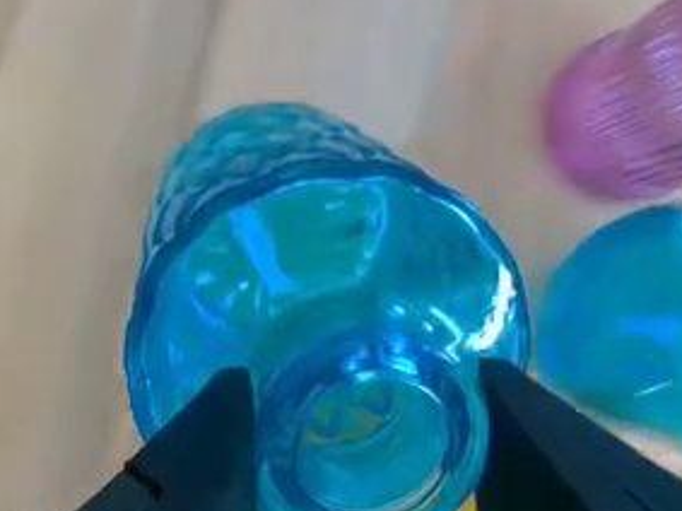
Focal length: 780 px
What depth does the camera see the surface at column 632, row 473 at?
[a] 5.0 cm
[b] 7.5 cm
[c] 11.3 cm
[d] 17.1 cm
b
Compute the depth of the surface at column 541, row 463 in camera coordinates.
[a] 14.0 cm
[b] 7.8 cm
b
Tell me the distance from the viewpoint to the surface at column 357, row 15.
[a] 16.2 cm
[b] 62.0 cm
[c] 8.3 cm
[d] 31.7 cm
d
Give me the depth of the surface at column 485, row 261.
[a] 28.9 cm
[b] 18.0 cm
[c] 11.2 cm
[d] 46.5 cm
c
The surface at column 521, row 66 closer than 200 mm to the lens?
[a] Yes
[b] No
b
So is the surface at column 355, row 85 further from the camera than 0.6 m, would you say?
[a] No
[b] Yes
a
